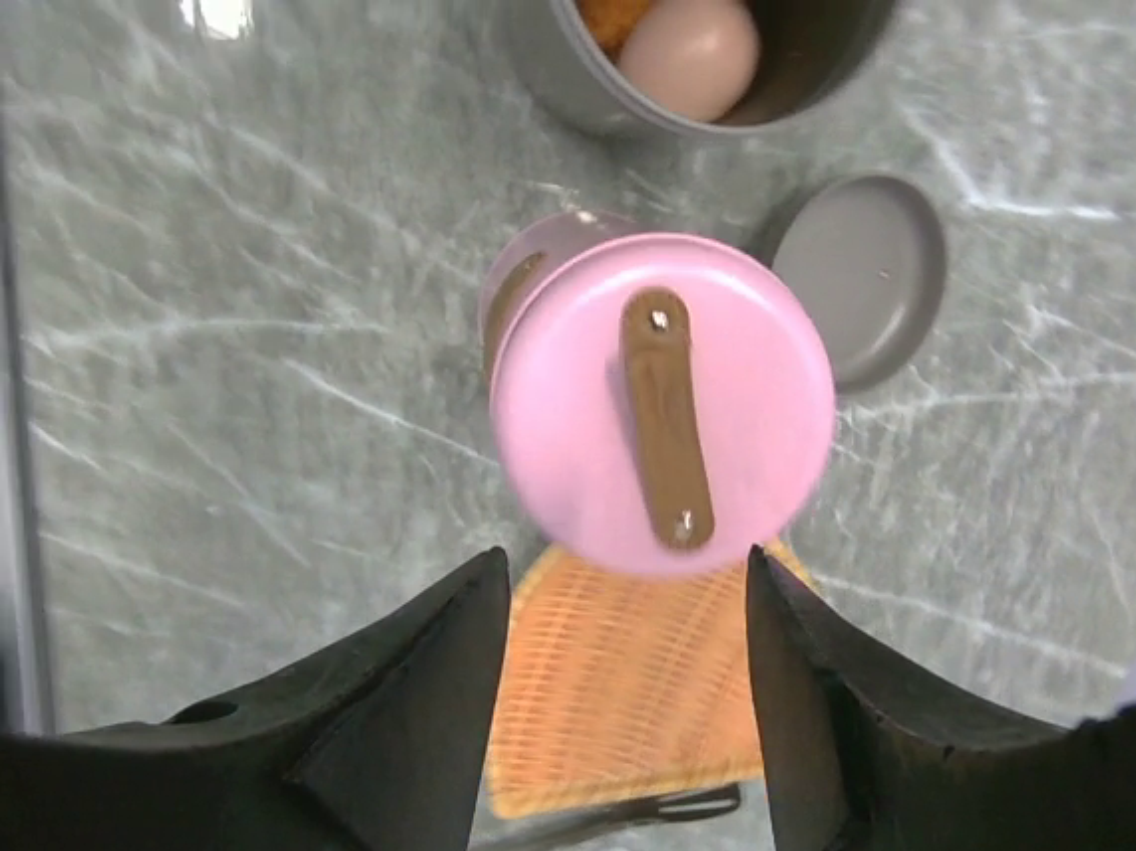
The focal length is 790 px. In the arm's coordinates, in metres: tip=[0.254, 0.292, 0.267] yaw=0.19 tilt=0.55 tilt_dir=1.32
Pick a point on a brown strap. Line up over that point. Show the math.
Brown strap: pixel (657, 317)
Where the gripper would land: (558, 422)
Gap right in the image: about 0.029 m
Gap up in the image: about 0.030 m
Image right, in the arm's axes = (cos(yaw), sin(yaw)) = (cos(0.19), sin(0.19)) = (0.982, 0.189)
Image up, in the arm's axes = (-sin(yaw), cos(yaw)) = (-0.189, 0.982)
Move = gap right * image right + gap up * image up = 0.029 * (0.982, 0.189) + 0.030 * (-0.189, 0.982) = (0.023, 0.035) m
New position = tip + move = (0.254, 0.292) + (0.023, 0.035) = (0.277, 0.327) m
Length of the move = sqrt(0.023^2 + 0.035^2) = 0.042 m
Lined up before the move (within 0.02 m)? 0.042 >= 0.02, so no
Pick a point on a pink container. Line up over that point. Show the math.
Pink container: pixel (661, 368)
Where the gripper would land: (558, 422)
Gap right in the image: about 0.029 m
Gap up in the image: about 0.017 m
Image right, in the arm's axes = (cos(yaw), sin(yaw)) = (cos(0.19), sin(0.19)) = (0.982, 0.189)
Image up, in the arm's axes = (-sin(yaw), cos(yaw)) = (-0.189, 0.982)
Move = gap right * image right + gap up * image up = 0.029 * (0.982, 0.189) + 0.017 * (-0.189, 0.982) = (0.025, 0.022) m
New position = tip + move = (0.254, 0.292) + (0.025, 0.022) = (0.279, 0.314) m
Length of the move = sqrt(0.025^2 + 0.022^2) = 0.033 m
Lined up before the move (within 0.02 m)? 0.033 >= 0.02, so no
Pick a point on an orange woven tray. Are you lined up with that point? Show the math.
Orange woven tray: pixel (625, 690)
Where the gripper would land: (558, 422)
Gap right in the image: about 0.049 m
Gap up in the image: about -0.225 m
Image right, in the arm's axes = (cos(yaw), sin(yaw)) = (cos(0.19), sin(0.19)) = (0.982, 0.189)
Image up, in the arm's axes = (-sin(yaw), cos(yaw)) = (-0.189, 0.982)
Move = gap right * image right + gap up * image up = 0.049 * (0.982, 0.189) + (-0.225) * (-0.189, 0.982) = (0.091, -0.212) m
New position = tip + move = (0.254, 0.292) + (0.091, -0.212) = (0.345, 0.080) m
Length of the move = sqrt(0.091^2 + (-0.212)^2) = 0.231 m
Lined up (within 0.02 m)? 0.231 >= 0.02, so no
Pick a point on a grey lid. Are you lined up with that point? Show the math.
Grey lid: pixel (860, 257)
Where the gripper would land: (558, 422)
Gap right in the image: about 0.180 m
Gap up in the image: about 0.023 m
Image right, in the arm's axes = (cos(yaw), sin(yaw)) = (cos(0.19), sin(0.19)) = (0.982, 0.189)
Image up, in the arm's axes = (-sin(yaw), cos(yaw)) = (-0.189, 0.982)
Move = gap right * image right + gap up * image up = 0.180 * (0.982, 0.189) + 0.023 * (-0.189, 0.982) = (0.172, 0.057) m
New position = tip + move = (0.254, 0.292) + (0.172, 0.057) = (0.426, 0.349) m
Length of the move = sqrt(0.172^2 + 0.057^2) = 0.181 m
Lined up (within 0.02 m)? 0.181 >= 0.02, so no
